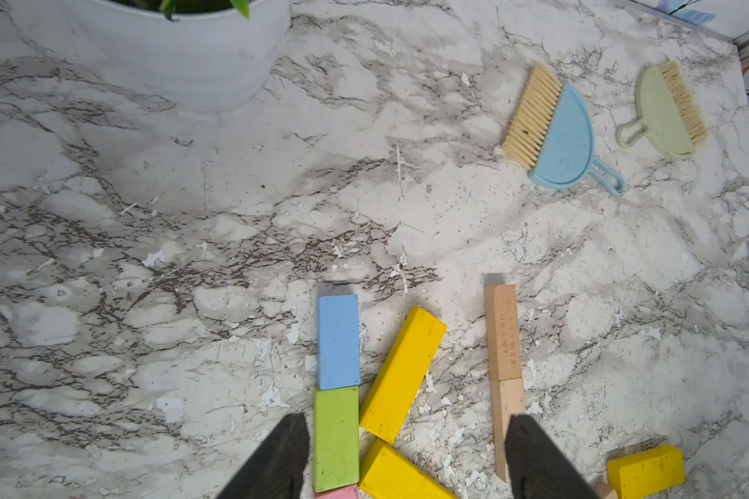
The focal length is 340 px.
The lateral offset of the blue block at column 337, row 308 from the gripper fingertips is five centimetres to the left.
Depth-wise, along the approach, the blue block at column 337, row 308 lies in front of the fingers by thirteen centimetres.
For the fingertips to be even with the plain tan block at column 498, row 293, the arm must advance eighteen centimetres.
